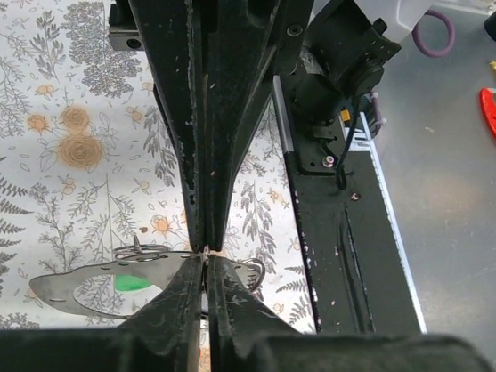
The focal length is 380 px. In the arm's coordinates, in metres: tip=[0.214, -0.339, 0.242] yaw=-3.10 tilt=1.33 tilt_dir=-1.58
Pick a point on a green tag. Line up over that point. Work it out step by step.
Green tag: at (127, 284)
Spot straight below the gripper: (158, 344)
Offset right in the picture ≈ -0.032 m
Offset up in the picture ≈ 0.053 m
Picture right, in the arm's axes = (cos(yaw), sin(yaw)) = (cos(-3.10), sin(-3.10)) = (-0.999, -0.042)
Picture up, in the arm's axes = (-sin(yaw), cos(yaw)) = (0.042, -0.999)
Move = offset right × picture right + offset up × picture up = -0.032 × (-0.999, -0.042) + 0.053 × (0.042, -0.999) = (0.034, -0.052) m
Goal = tip + move = (0.214, -0.339) + (0.034, -0.052) = (0.248, -0.391) m
Distance to move = √(0.034² + (-0.052)²) = 0.062 m
Lined up already (within 0.02 m)? 0.062 ≥ 0.02, so no
